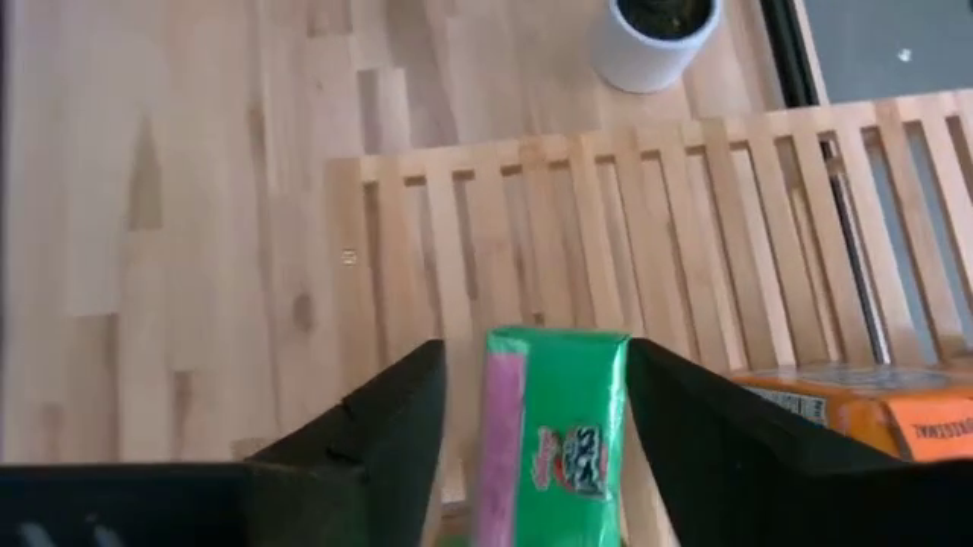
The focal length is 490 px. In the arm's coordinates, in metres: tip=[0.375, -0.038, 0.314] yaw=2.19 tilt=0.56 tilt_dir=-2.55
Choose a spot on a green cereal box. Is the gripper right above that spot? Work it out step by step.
Green cereal box: at (555, 433)
Where the gripper would land: (529, 361)
Gap right in the image: about 0.007 m
Gap up in the image: about -0.020 m
Image right, in the arm's axes = (cos(yaw), sin(yaw)) = (cos(2.19), sin(2.19)) = (-0.580, 0.814)
Image up, in the arm's axes = (-sin(yaw), cos(yaw)) = (-0.814, -0.580)
Move = gap right * image right + gap up * image up = 0.007 * (-0.580, 0.814) + (-0.020) * (-0.814, -0.580) = (0.012, 0.017) m
New position = tip + move = (0.375, -0.038) + (0.012, 0.017) = (0.387, -0.021) m
Length of the move = sqrt(0.012^2 + 0.017^2) = 0.021 m
Lined up (within 0.02 m)? 0.021 >= 0.02, so no
